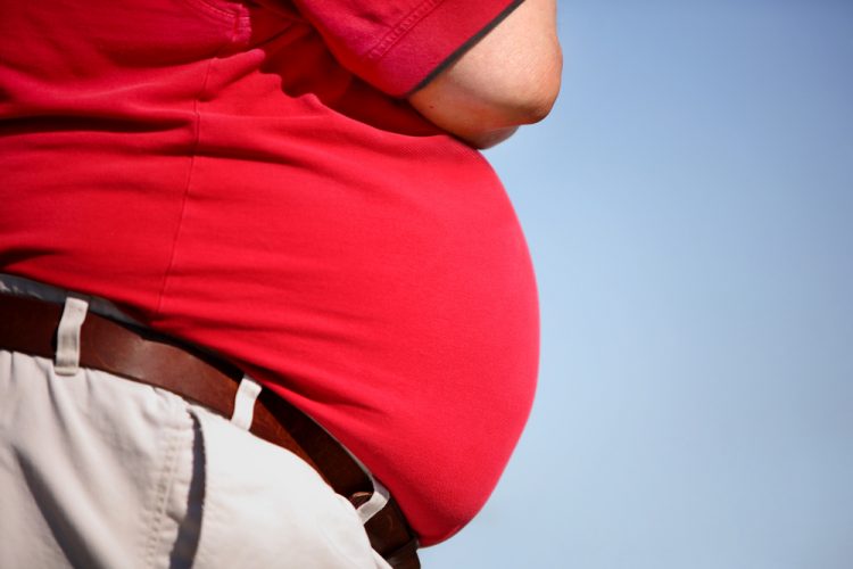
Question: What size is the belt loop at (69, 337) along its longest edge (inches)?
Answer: 2.0

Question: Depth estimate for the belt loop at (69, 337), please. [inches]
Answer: 42.1

